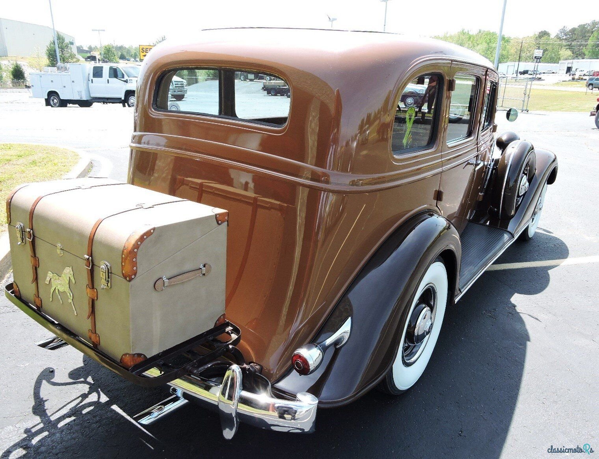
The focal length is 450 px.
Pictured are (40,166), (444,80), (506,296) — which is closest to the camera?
(444,80)

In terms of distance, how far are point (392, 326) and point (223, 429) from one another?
91cm

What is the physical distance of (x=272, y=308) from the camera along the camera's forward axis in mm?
2168

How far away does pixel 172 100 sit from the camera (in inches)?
111

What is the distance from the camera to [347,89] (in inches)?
82.0

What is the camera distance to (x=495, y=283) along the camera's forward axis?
4.12 metres

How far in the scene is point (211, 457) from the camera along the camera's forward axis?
218 cm

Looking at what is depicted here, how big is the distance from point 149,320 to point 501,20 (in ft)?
85.1

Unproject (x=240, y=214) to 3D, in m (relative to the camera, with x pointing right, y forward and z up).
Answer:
(-0.30, 2.28, 0.07)

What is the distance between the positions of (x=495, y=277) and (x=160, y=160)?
3.22 metres

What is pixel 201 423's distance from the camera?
2395mm

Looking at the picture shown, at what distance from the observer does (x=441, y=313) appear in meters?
2.92

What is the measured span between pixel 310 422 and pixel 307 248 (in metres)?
0.75

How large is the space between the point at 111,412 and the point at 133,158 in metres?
1.47

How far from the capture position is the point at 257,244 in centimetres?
222

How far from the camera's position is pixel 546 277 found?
4266mm

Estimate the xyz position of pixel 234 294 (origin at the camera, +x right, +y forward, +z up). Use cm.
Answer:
(-33, 229, -33)

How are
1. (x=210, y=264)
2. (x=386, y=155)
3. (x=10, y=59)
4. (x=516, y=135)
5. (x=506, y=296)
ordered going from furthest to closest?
(x=10, y=59)
(x=516, y=135)
(x=506, y=296)
(x=386, y=155)
(x=210, y=264)

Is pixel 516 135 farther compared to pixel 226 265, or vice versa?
pixel 516 135

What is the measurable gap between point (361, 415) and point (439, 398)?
0.50 meters

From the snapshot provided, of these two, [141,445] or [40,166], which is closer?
[141,445]

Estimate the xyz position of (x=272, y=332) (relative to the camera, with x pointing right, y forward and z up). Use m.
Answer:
(-0.13, 2.14, -0.49)
